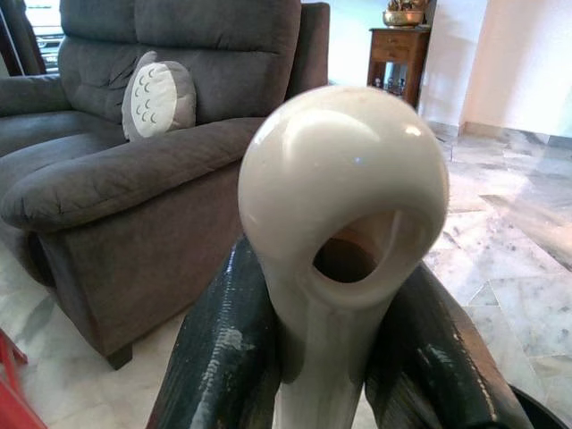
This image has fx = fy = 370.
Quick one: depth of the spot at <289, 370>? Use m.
It's 0.074 m away.
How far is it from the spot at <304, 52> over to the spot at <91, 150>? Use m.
Best guess: 0.703 m.
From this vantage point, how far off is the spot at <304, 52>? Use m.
1.053 m from the camera.
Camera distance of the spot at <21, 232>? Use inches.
Depth: 33.9 in.
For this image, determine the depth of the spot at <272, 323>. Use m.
The camera is 0.063 m from the spot at <272, 323>.
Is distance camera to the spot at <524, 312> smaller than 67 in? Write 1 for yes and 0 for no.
1
